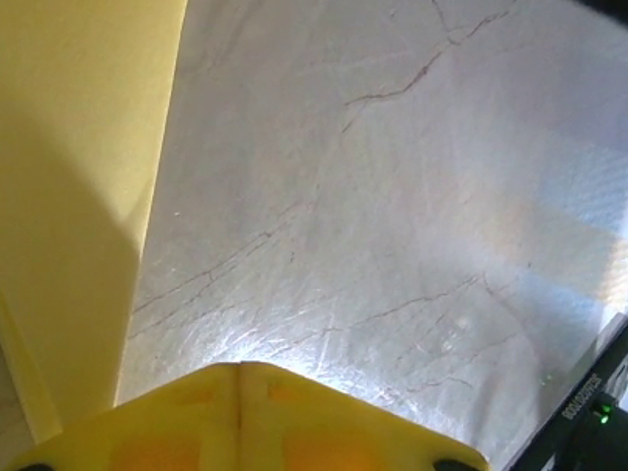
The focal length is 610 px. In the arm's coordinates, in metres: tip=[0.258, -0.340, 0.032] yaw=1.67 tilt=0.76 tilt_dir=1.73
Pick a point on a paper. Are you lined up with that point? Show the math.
Paper: pixel (42, 55)
Where the gripper would land if it went straight down: (185, 355)
Error right in the picture ≈ -0.019 m
Error up in the picture ≈ 0.053 m
Picture right, in the arm's axes = (cos(yaw), sin(yaw)) = (cos(1.67), sin(1.67)) = (-0.099, 0.995)
Picture up, in the arm's axes = (-sin(yaw), cos(yaw)) = (-0.995, -0.099)
Move = error right × picture right + error up × picture up = -0.019 × (-0.099, 0.995) + 0.053 × (-0.995, -0.099) = (-0.051, -0.024) m
Target = tip + move = (0.258, -0.340) + (-0.051, -0.024) = (0.207, -0.364) m
Distance to move = √((-0.051)² + (-0.024)²) = 0.056 m
Lined up (within 0.02 m)? 0.056 ≥ 0.02, so no
